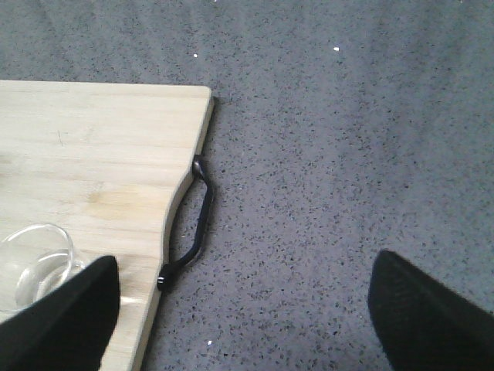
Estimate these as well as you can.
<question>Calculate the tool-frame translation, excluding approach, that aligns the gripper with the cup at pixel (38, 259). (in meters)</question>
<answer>0.147 m to the left, 0.077 m down</answer>
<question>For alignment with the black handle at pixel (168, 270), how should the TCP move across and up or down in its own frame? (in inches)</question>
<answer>2.1 in to the left, 3.1 in down</answer>
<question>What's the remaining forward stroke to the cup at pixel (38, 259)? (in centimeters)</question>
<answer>13.4 cm</answer>
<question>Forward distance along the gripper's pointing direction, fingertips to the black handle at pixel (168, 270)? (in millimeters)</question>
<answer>121 mm</answer>
